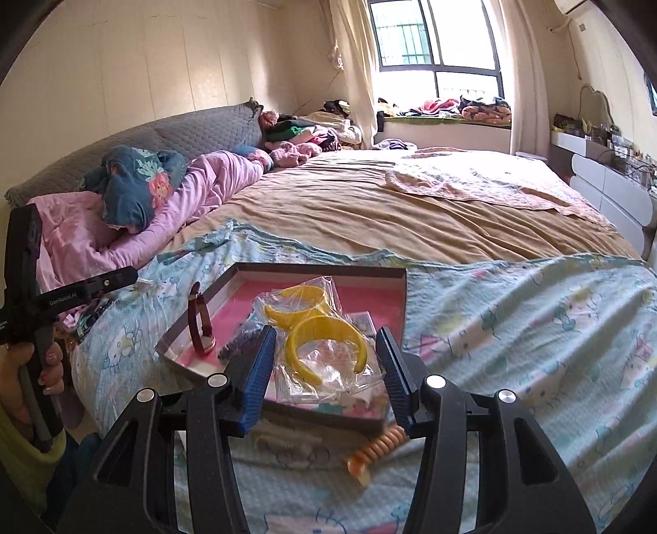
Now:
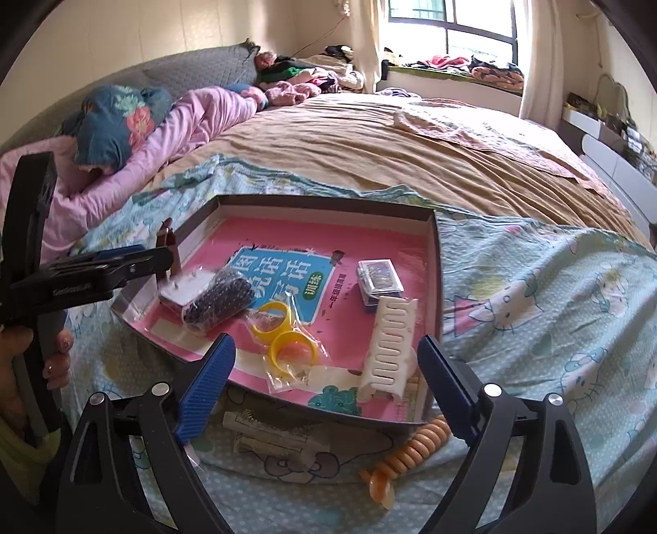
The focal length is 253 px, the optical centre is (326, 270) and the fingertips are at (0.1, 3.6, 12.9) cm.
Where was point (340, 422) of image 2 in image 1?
[330, 425]
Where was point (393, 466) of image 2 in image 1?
[367, 454]
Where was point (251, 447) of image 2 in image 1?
[267, 443]
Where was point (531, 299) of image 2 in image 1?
[488, 330]
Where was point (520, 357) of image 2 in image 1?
[474, 377]
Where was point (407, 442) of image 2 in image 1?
[378, 437]
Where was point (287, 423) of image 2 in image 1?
[292, 425]
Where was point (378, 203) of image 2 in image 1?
[364, 267]
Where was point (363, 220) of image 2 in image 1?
[352, 281]
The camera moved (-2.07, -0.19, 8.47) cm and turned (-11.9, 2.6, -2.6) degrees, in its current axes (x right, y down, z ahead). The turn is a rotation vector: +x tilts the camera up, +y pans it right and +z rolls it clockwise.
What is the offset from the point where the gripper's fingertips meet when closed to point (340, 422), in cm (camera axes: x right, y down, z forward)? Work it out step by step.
Match in image 1: (330, 425)
Lens distortion: too large to triangulate
Depth ≈ 14.3 cm
Right of the camera ≈ 0.9 cm
Down from the camera ≈ 9.9 cm
Offset = (right, down, depth) - fingertips = (0.9, 9.9, 14.3) - (0.1, 3.6, 12.9) = (0.8, 6.3, 1.4) cm
Between the fingers? no
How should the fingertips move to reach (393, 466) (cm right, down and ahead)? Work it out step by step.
Match in image 1: (367, 454)
Lens distortion: large, but it mostly cancels out here
With the camera's turn undone = (367, 454) rotated by (11.9, -2.6, 2.6) degrees = (345, 384)
Disparity in y = 384 - 466 = -82 px
Pixels from centre = 384 - 270 = 114 px
Depth = (focal length · move down - pixels from centre · move ahead) / disparity = (253 · (-0.19) - 114 · 8.47) / (-82) = (-48.07 - 965.58) / (-82) = -1013.65 / (-82) = 12.4 cm
Right of the camera ≈ 4.4 cm
Down from the camera ≈ 12.9 cm
Offset = (right, down, depth) - fingertips = (4.4, 12.9, 12.4) - (0.1, 3.6, 12.9) = (4.3, 9.3, -0.5) cm
Between the fingers? no
